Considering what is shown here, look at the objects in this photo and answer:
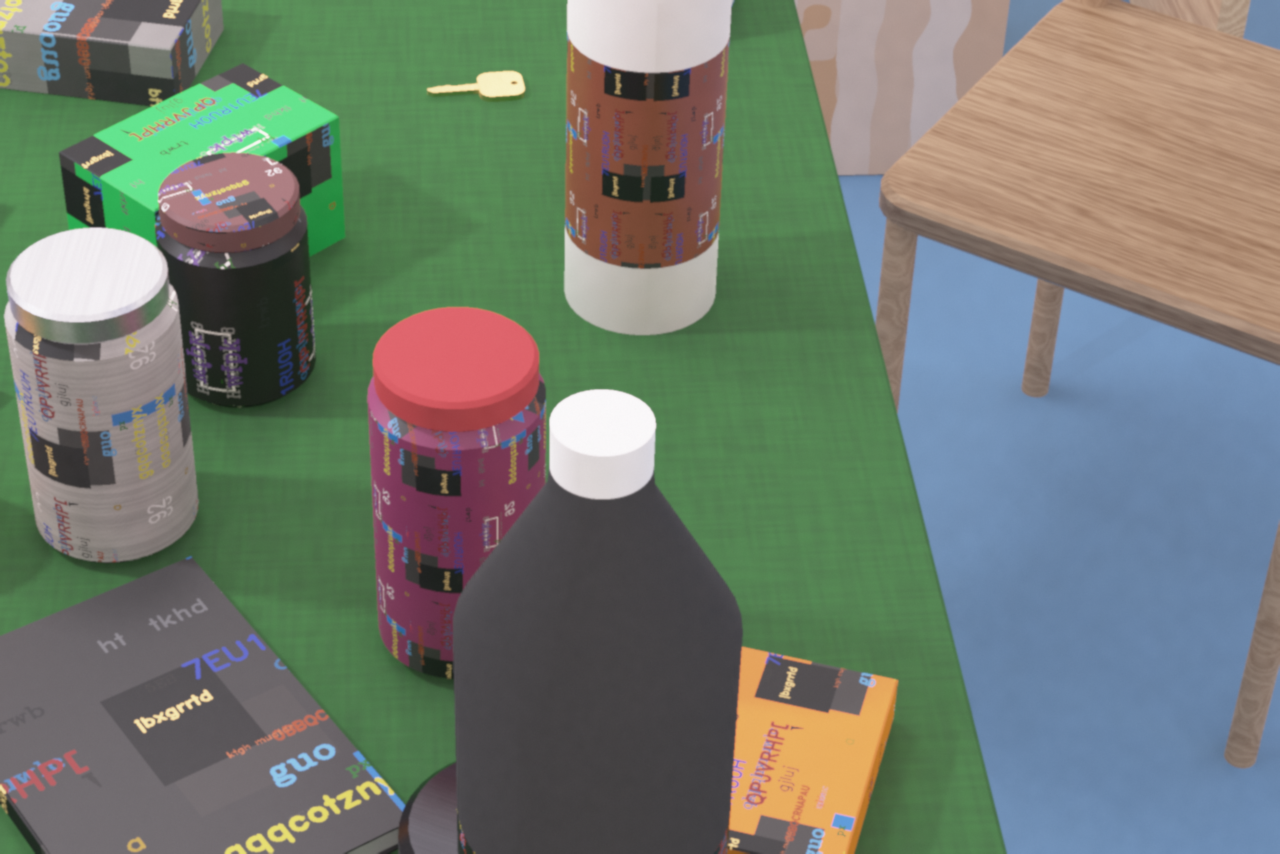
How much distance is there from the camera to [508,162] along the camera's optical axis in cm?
141.7

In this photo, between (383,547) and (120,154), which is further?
(120,154)

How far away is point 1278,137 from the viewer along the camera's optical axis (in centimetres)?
228.3

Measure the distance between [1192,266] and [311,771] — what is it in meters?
1.252

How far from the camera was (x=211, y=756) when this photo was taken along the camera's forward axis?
41.53 inches

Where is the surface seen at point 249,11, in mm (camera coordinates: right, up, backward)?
(-227, 241, -1533)

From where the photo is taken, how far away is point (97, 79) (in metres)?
1.445

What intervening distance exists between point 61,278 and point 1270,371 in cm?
191.5

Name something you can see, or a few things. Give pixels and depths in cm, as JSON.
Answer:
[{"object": "bottle", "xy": [596, 661], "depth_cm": 76.3}, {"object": "key", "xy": [488, 87], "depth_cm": 146.9}]

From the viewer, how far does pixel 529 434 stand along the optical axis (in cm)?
104.0

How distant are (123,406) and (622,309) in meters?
0.285

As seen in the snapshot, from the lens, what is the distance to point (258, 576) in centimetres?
115.7

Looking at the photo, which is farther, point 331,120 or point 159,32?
point 159,32

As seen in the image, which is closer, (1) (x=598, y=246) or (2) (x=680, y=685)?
(2) (x=680, y=685)

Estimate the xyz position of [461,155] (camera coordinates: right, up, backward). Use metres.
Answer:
(-0.096, 0.146, -1.421)

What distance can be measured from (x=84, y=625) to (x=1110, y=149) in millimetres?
1352

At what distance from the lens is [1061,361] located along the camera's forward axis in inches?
109.70

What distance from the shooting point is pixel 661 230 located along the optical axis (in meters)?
1.263
